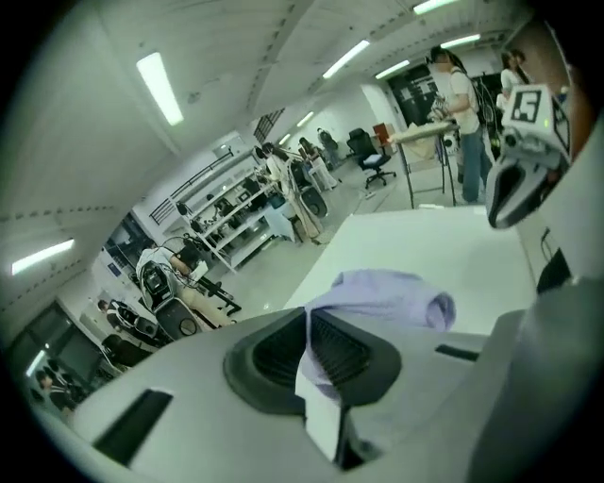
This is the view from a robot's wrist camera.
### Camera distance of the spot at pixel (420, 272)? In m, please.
0.27 m

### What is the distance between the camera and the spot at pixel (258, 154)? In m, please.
2.53 m

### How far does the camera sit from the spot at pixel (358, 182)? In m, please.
3.18 m

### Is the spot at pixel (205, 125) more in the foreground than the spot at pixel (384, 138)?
yep

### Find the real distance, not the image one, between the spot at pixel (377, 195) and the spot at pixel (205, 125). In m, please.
3.70 m

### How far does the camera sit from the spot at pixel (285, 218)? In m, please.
2.07 m

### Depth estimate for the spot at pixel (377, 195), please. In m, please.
2.26 m

